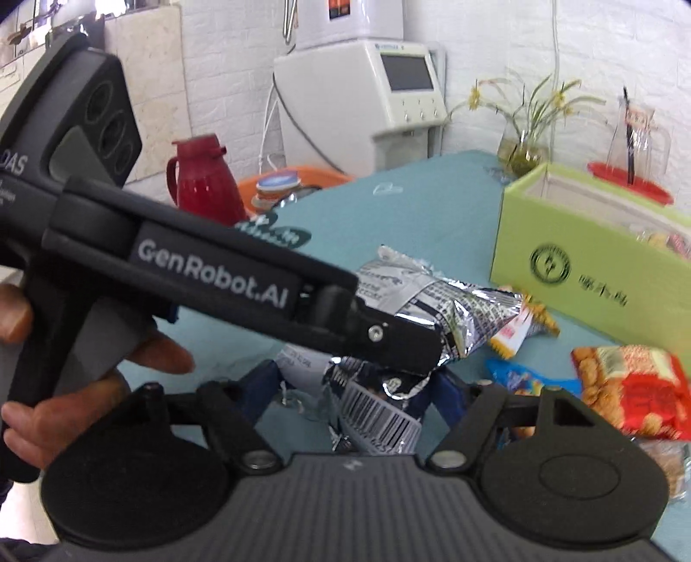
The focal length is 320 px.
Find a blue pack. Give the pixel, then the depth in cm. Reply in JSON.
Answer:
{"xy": [518, 378], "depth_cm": 16.6}

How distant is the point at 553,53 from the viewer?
445 millimetres

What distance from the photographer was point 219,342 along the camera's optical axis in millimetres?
238

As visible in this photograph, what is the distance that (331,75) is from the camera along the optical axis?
0.647 m

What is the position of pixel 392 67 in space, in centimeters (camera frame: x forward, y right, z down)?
(58.2, 7.8, -48.5)

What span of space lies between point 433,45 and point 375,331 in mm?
855

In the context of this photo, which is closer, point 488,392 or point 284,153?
point 488,392

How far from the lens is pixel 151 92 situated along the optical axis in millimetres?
647

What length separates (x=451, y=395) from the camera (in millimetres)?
104

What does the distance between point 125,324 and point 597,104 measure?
776mm

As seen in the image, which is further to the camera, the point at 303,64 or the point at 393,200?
the point at 303,64

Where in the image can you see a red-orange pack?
[635, 388]

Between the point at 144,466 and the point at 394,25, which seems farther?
the point at 394,25

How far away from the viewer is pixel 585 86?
43.5 cm

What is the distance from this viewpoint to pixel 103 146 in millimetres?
97

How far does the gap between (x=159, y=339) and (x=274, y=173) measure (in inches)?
30.99

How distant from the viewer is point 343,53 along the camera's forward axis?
582 mm

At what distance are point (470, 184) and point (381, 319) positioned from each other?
48.4cm

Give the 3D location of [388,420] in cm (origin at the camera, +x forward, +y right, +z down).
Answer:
(11.0, 1.1, 4.8)
